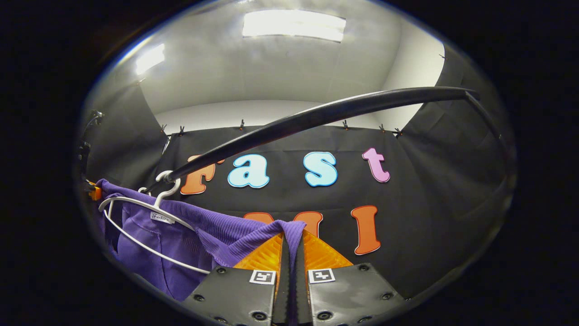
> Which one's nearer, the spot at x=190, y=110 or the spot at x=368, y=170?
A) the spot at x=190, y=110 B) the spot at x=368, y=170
B
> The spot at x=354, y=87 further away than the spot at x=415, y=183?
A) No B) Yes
B
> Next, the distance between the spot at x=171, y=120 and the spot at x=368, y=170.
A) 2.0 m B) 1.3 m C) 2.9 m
C
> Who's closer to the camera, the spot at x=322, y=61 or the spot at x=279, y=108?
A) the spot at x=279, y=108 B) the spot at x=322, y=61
B
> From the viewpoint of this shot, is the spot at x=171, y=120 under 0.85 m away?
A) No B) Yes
A
